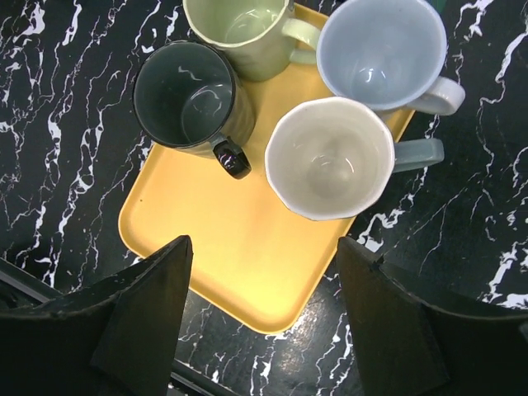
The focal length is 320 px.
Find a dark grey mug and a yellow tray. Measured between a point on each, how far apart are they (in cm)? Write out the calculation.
Dark grey mug: pixel (193, 107), depth ≈ 33.5 cm
Yellow tray: pixel (262, 257), depth ≈ 33.2 cm
Gap in the image plane ≈ 17.1 cm
Depth gap = 33.5 - 33.2 = 0.3 cm
Distance = √(gap in the image plane² + depth gap²) = √(17.1² + 0.3²) = 17.1 cm
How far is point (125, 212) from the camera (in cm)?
35.6
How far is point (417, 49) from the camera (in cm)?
23.9
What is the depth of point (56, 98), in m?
0.390
